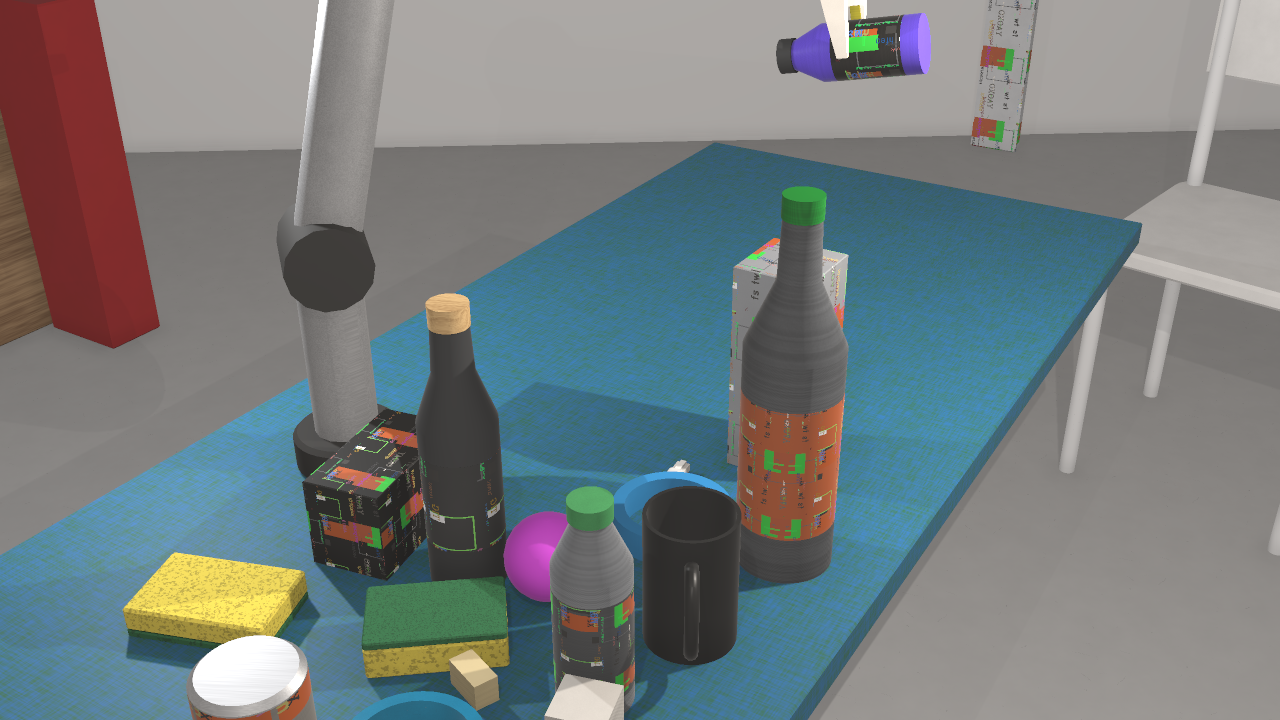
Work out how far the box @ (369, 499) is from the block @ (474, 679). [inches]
I'd say 6.7 in.
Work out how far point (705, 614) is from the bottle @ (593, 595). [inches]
I'd say 4.4 in.
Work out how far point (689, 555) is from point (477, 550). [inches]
I'd say 7.1 in.
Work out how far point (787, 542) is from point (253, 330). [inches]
I'd say 87.3 in.
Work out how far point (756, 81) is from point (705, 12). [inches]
I'd say 10.7 in.
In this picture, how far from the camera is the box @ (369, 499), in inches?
The depth is 37.6 in.
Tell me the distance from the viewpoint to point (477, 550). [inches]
Roughly 37.5 in.
